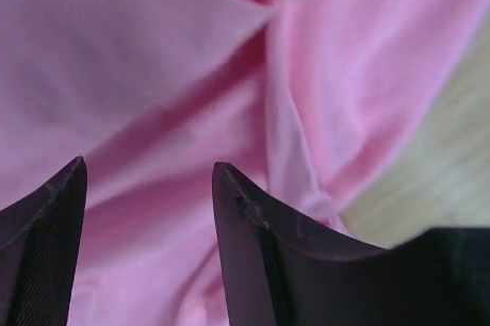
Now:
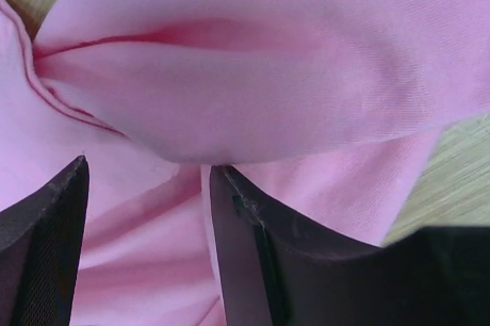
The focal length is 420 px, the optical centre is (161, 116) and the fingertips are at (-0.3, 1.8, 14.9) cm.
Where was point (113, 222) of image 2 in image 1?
[132, 138]
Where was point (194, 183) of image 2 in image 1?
[252, 57]
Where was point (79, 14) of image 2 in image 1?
out of view
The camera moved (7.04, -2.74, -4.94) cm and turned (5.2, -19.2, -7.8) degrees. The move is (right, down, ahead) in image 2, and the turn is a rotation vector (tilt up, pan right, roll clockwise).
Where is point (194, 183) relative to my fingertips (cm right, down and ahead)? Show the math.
In image 1: (252, 57)
Lens distortion: small
Corrected for the turn = (252, 57) rotated by (-5.2, 19.2, 7.8) degrees = (422, 115)
Disparity in x = 422 − 194 = 228 px
Pixels from centre = 422 − 161 = 261 px
Depth = (focal length × move right − pixels from centre × move ahead) / disparity = (420 × 7.04 − 261 × (-4.94)) / 228 = (2956.8 − (-1289.34)) / 228 = 4246.14 / 228 = 18.6 cm
Right of the camera = (x − centre x) × depth / focal length = (194 − 161) × 18.6 / 420 = 1.5 cm
Down from the camera = (y − centre y) × depth / focal length = (183 − 116) × 18.6 / 420 = 3.0 cm
From the fingertips = (right, down, depth) − fingertips = (1.5, 3.0, 18.6) − (-0.3, 1.8, 14.9) = (1.8, 1.2, 3.7) cm
Would the fingertips close on that exact spot? no
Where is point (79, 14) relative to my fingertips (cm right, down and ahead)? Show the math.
In image 1: out of view, so can't triangulate
Depth by eye ≈ 15.7 cm
Right of the camera = (x − centre x) × depth / focal length = (79 − 161) × 15.7 / 420 = -3.1 cm
Down from the camera = (y − centre y) × depth / focal length = (14 − 116) × 15.7 / 420 = -3.8 cm
From the fingertips = (right, down, depth) − fingertips = (-3.1, -3.8, 15.7) − (-0.3, 1.8, 14.9) = (-2.8, -5.6, 0.8) cm
Would the fingertips close on that exact spot? no
